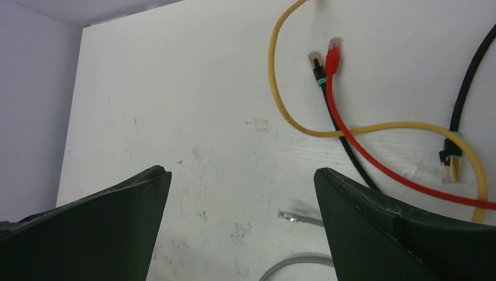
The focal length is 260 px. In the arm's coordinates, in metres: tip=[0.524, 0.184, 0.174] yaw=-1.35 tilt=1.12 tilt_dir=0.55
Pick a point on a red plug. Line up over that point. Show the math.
Red plug: at (333, 58)
Going straight down, the gripper lands at: (324, 174)
Offset right in the picture ≈ 0.020 m
Offset up in the picture ≈ 0.124 m
Picture right, in the arm's axes = (cos(yaw), sin(yaw)) = (cos(-1.35), sin(-1.35)) = (0.219, -0.976)
Picture up, in the arm's axes = (-sin(yaw), cos(yaw)) = (0.976, 0.219)
Move = offset right × picture right + offset up × picture up = 0.020 × (0.219, -0.976) + 0.124 × (0.976, 0.219) = (0.125, 0.008) m
Target = tip + move = (0.524, 0.184) + (0.125, 0.008) = (0.649, 0.192) m
Length of the move = √(0.125² + 0.008²) = 0.125 m
Lined up before moving (within 0.02 m)? 0.125 ≥ 0.02, so no
